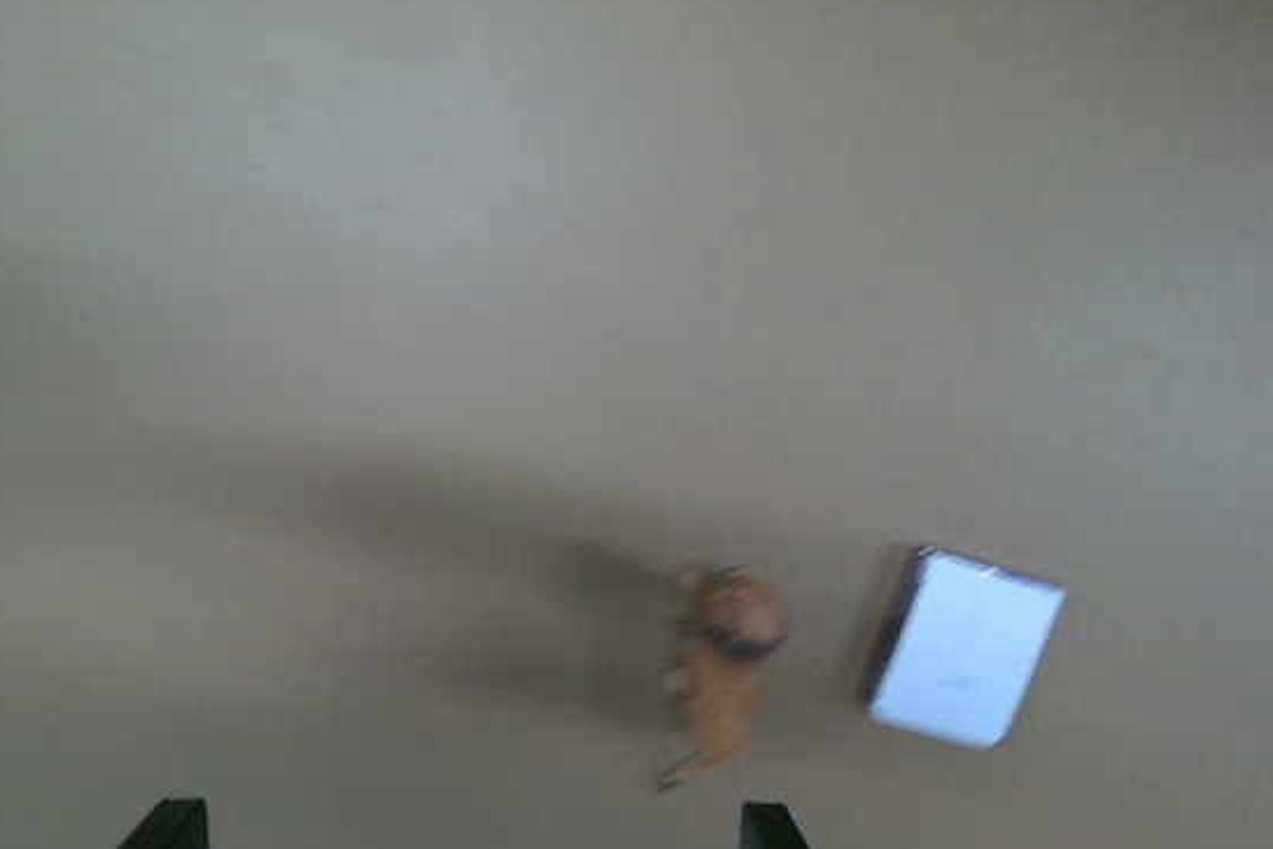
Prompt: Would a block dropped immediately to the image-left of the lion crowd the space between the lion and the phone?
Response: no

Prompt: In 'from the camera, the lion is on the ___ of the phone', which option is correct, left or right?
Response: left

